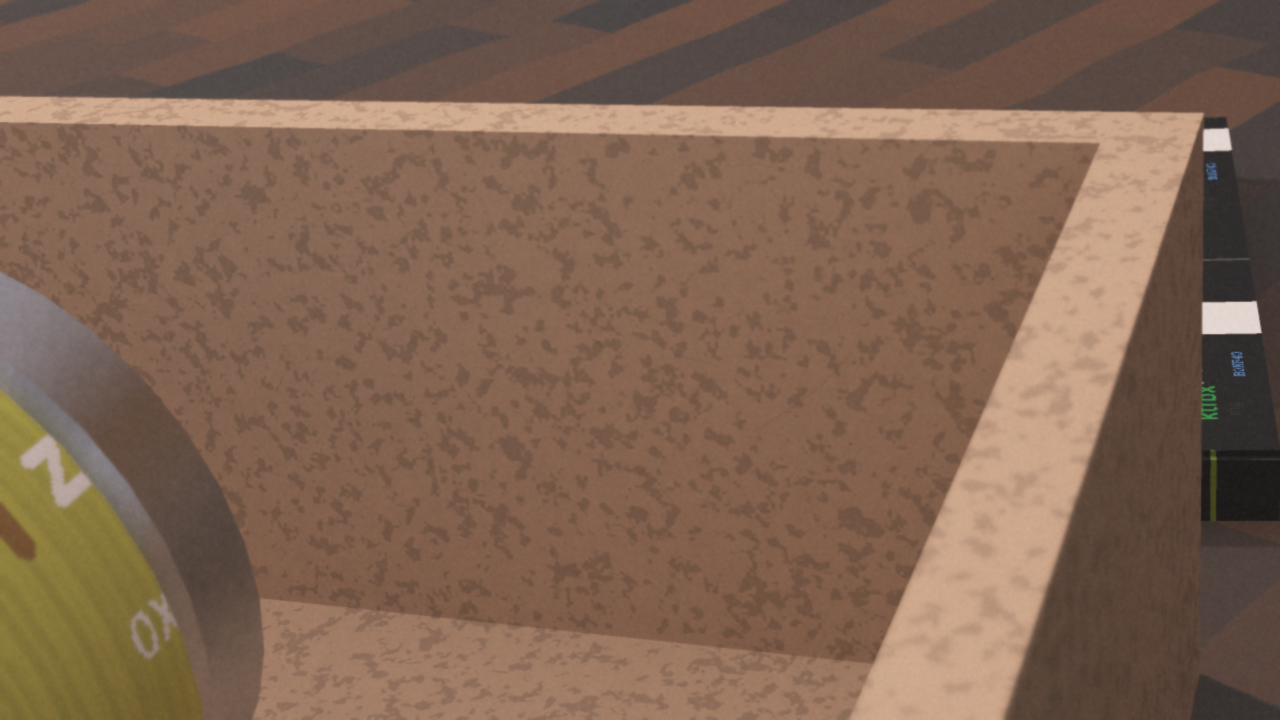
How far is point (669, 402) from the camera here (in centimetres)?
26.6

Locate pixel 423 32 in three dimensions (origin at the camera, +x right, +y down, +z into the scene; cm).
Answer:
(-5.8, -8.7, 56.6)

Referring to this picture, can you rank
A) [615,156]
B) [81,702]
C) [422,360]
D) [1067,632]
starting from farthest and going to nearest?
[422,360], [615,156], [81,702], [1067,632]

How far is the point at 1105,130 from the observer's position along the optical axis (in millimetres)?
236

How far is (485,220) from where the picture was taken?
0.865 ft

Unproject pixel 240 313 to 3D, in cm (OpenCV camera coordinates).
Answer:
(-5.3, -0.6, 28.3)

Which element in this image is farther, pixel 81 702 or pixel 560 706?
pixel 560 706

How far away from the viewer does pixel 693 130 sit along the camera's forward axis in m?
0.250

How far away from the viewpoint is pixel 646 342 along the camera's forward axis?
0.865ft

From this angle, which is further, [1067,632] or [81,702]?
[81,702]

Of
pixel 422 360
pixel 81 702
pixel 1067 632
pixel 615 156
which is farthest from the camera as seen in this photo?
pixel 422 360

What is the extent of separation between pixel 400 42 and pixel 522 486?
30.1 cm

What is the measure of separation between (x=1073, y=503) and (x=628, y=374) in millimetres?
109

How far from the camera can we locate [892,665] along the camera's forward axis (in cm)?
14.7

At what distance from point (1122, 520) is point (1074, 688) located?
1.03 inches

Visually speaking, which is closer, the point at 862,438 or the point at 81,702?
the point at 81,702

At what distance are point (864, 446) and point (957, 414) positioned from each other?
1.3cm

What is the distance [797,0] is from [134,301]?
301 mm

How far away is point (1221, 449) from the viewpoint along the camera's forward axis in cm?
29.8

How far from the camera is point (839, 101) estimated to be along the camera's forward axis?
18.91 inches

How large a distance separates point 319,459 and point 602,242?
0.187 feet

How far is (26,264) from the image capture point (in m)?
0.292

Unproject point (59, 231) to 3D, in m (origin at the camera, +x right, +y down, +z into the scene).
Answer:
(-0.079, -0.017, 0.288)
